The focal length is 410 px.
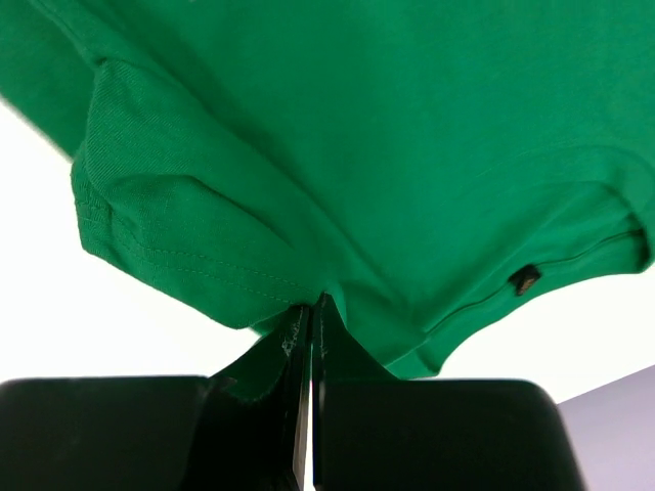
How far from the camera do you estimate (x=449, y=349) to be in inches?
10.43

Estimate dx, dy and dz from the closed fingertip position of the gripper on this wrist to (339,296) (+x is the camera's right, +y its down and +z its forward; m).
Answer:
(0.010, 0.005, 0.058)

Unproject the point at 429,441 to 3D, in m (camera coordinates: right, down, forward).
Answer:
(0.008, 0.015, 0.031)

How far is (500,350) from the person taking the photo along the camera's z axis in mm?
287

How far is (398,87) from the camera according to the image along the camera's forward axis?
0.159 m

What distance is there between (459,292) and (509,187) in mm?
67

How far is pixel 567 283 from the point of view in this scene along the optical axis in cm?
24.8

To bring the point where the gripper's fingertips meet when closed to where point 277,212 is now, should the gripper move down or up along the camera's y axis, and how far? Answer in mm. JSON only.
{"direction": "up", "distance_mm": 34}

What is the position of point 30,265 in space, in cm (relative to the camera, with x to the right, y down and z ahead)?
(-13.3, 0.8, 17.8)

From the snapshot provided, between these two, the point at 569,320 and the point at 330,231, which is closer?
the point at 330,231

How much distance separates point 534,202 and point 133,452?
21.7cm

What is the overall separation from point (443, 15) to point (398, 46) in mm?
19

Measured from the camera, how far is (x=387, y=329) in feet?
0.748

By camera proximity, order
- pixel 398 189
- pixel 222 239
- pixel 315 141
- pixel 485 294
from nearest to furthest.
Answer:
pixel 222 239
pixel 315 141
pixel 398 189
pixel 485 294

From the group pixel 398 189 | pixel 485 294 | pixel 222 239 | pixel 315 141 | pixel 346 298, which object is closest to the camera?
pixel 222 239

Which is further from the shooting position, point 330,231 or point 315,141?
point 330,231

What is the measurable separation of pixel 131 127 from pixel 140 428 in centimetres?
12.0

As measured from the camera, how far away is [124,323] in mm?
208

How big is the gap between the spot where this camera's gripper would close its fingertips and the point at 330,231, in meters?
0.049

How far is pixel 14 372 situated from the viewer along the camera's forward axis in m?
0.215

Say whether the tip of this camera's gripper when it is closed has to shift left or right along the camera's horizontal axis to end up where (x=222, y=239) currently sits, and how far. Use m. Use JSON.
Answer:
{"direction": "left", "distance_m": 0.033}

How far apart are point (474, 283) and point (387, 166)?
95 millimetres

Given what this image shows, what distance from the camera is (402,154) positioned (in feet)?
0.580

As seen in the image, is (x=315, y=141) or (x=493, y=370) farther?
(x=493, y=370)

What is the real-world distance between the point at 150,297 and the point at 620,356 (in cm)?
35.7

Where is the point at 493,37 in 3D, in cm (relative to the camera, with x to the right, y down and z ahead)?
(6.3, -8.1, 15.4)

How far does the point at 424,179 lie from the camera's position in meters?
0.187
